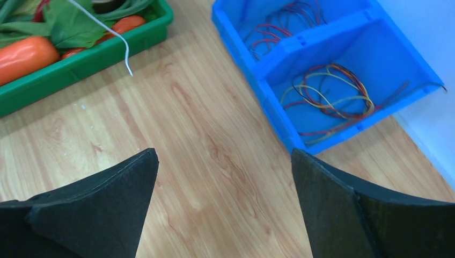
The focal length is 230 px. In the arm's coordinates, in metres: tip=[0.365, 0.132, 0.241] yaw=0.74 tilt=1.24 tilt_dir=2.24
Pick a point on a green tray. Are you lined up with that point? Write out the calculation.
Green tray: at (43, 83)
Going straight down, the gripper lands at: (194, 189)
Error right in the picture: about -0.232 m
Error up in the picture: about 0.145 m
Picture right, in the arm's axes = (cos(yaw), sin(yaw)) = (cos(0.74), sin(0.74)) = (0.738, 0.674)
Picture up, in the arm's axes = (-sin(yaw), cos(yaw)) = (-0.674, 0.738)
Move = error right * picture right + error up * picture up = -0.232 * (0.738, 0.674) + 0.145 * (-0.674, 0.738) = (-0.269, -0.049) m
New position = tip + move = (0.365, 0.132) + (-0.269, -0.049) = (0.096, 0.083) m
Length of the move = sqrt((-0.269)^2 + (-0.049)^2) = 0.273 m
Lined up (within 0.02 m)? 0.273 >= 0.02, so no
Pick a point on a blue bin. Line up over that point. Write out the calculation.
Blue bin: at (357, 40)
Going straight down, the gripper lands at: (194, 189)
Error right in the picture: about 0.278 m
Error up in the picture: about 0.260 m
Picture right, in the arm's axes = (cos(yaw), sin(yaw)) = (cos(0.74), sin(0.74)) = (0.738, 0.674)
Picture up, in the arm's axes = (-sin(yaw), cos(yaw)) = (-0.674, 0.738)
Move = error right * picture right + error up * picture up = 0.278 * (0.738, 0.674) + 0.260 * (-0.674, 0.738) = (0.030, 0.379) m
New position = tip + move = (0.365, 0.132) + (0.030, 0.379) = (0.395, 0.511) m
Length of the move = sqrt(0.030^2 + 0.379^2) = 0.380 m
Lined up before moving (within 0.02 m)? 0.380 >= 0.02, so no
